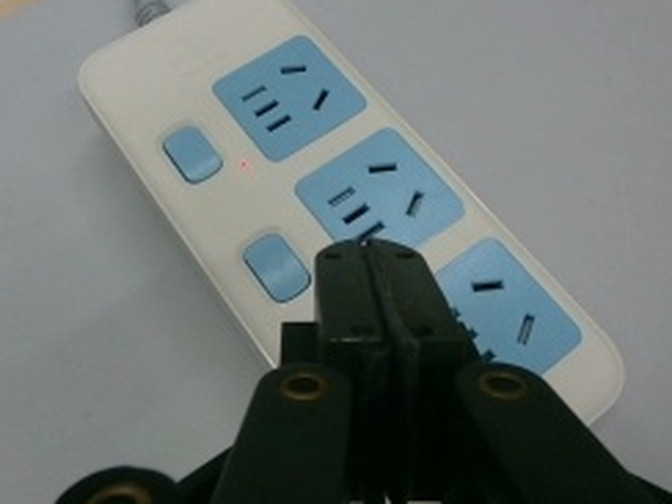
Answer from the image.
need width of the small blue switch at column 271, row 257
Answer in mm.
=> 12 mm
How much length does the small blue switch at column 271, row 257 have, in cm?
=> 1.8 cm
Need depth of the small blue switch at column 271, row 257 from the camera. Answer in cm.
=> 15.4 cm
